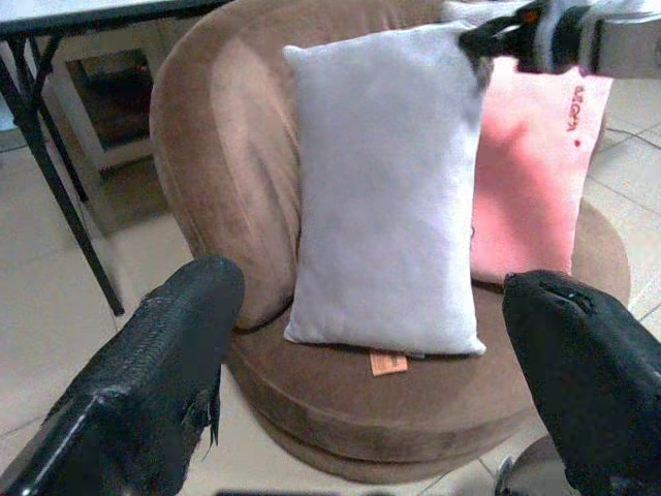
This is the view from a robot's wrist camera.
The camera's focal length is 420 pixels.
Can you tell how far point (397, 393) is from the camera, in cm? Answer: Around 58.0 cm.
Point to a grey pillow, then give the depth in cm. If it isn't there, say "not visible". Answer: (384, 186), 52.2 cm
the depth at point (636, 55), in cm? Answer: Around 33.0 cm.
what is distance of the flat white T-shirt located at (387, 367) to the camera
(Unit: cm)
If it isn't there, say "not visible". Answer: not visible
